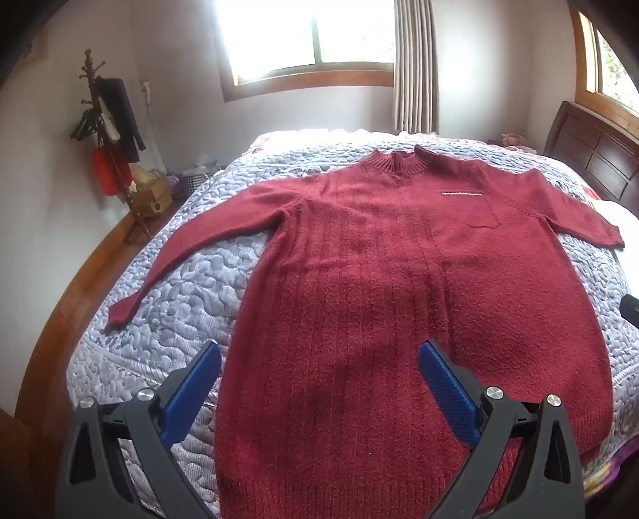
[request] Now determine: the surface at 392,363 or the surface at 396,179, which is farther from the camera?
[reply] The surface at 396,179
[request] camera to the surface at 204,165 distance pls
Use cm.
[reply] 195.2cm
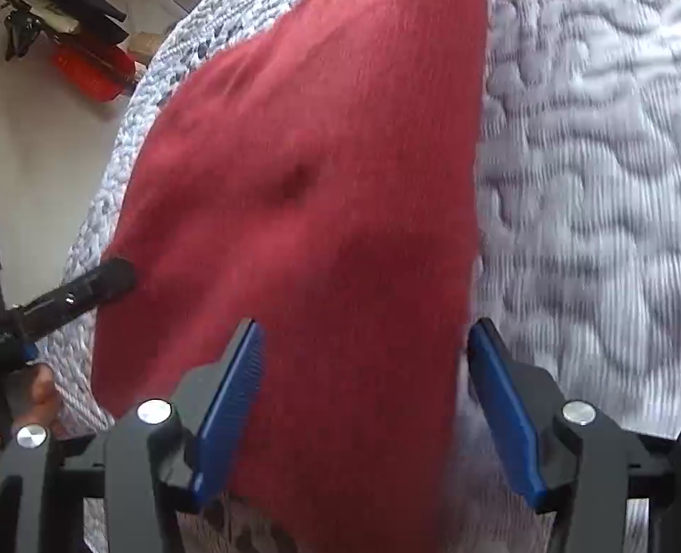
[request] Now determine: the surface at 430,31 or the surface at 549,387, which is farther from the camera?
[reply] The surface at 430,31
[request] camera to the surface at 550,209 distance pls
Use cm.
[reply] 14.4cm
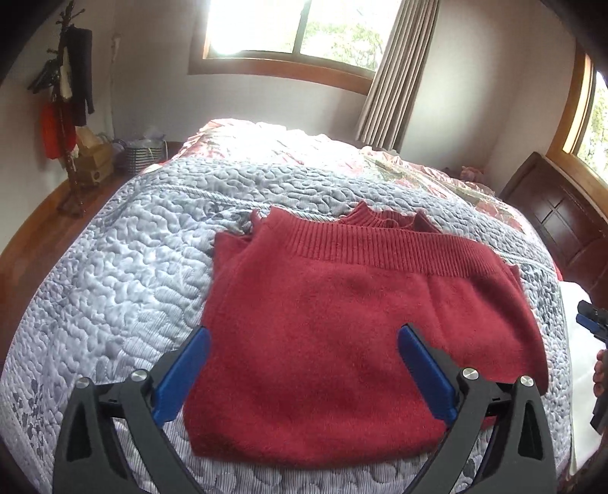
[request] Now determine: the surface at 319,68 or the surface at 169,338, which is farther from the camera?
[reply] The surface at 319,68
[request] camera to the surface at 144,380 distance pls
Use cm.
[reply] 6.0cm
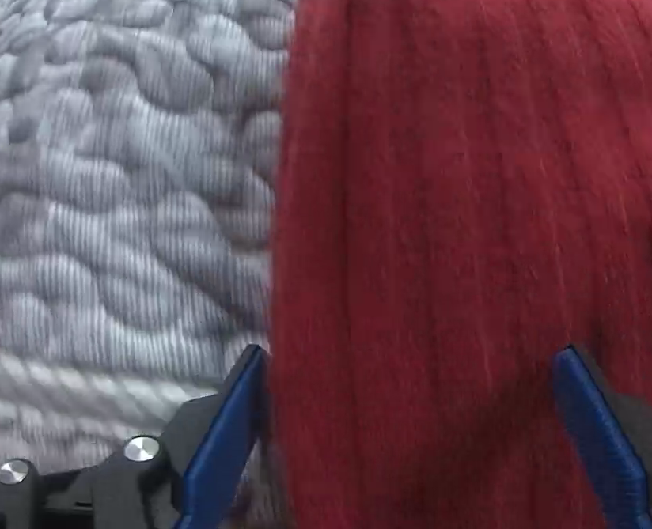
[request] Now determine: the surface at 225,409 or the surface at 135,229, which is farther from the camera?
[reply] The surface at 135,229
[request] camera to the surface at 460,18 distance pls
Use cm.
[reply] 14.1cm
